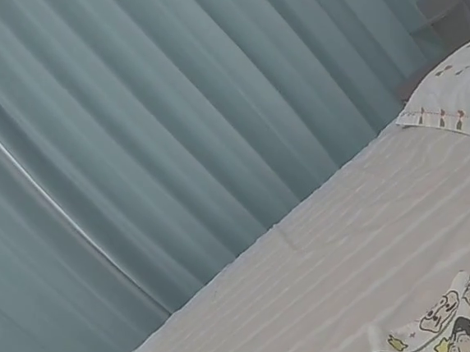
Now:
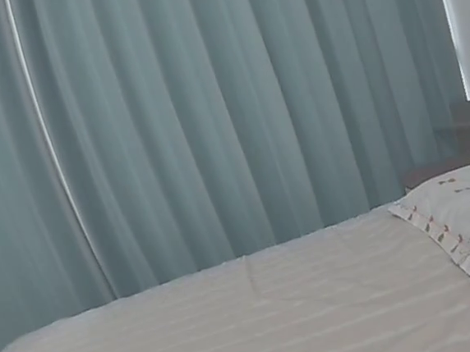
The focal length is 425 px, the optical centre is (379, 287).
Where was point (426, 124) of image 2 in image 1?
[400, 31]
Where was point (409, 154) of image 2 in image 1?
[395, 67]
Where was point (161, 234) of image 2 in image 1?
[189, 238]
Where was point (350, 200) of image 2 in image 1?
[354, 133]
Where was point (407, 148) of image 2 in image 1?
[391, 61]
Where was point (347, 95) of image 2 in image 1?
[313, 33]
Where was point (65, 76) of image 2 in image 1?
[38, 132]
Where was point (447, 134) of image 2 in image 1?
[425, 33]
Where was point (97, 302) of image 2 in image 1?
[155, 324]
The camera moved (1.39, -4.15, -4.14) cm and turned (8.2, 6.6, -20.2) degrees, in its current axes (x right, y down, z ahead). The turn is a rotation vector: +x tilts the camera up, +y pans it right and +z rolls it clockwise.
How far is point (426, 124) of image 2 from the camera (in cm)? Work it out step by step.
Same point in image 1: (400, 31)
Lens distortion: too large to triangulate
Depth by eye: about 170.1 cm
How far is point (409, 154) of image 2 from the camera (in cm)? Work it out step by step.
Same point in image 1: (395, 67)
Lens distortion: too large to triangulate
Depth by eye: about 174.2 cm
